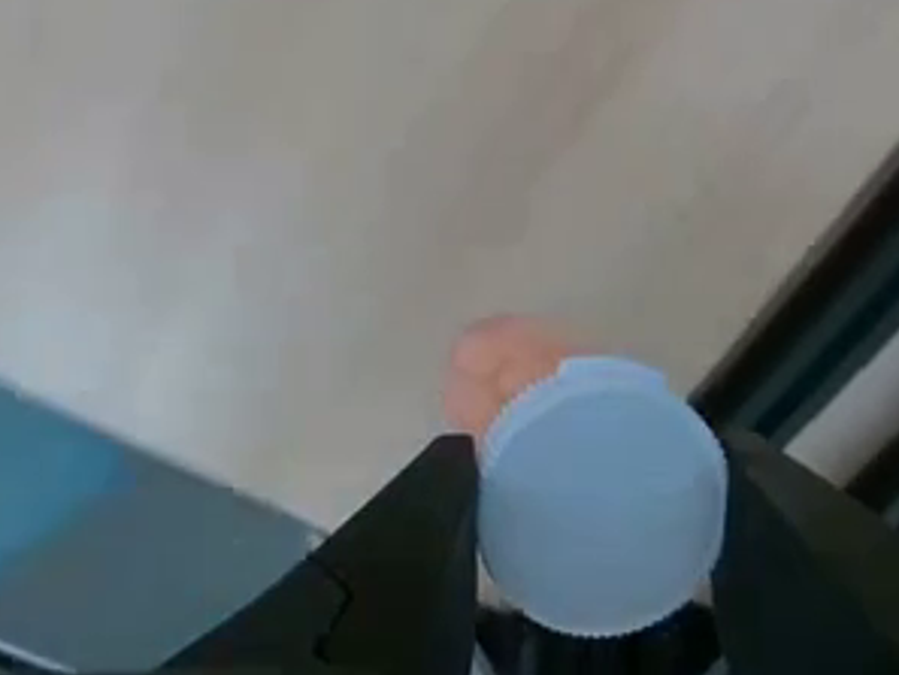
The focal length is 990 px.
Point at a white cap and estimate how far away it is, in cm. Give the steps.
Pixel: (600, 516)
Opposite edges: (602, 358), (602, 637)
Span in pixels = 637 - 358 = 279 px
Actual span ~ 2.9 cm
Depth = focal length * actual span / span in pixels = 990 * 2.9 / 279 = 10.3 cm
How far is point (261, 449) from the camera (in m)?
0.253
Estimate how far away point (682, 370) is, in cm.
22.3
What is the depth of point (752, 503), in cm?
8.9
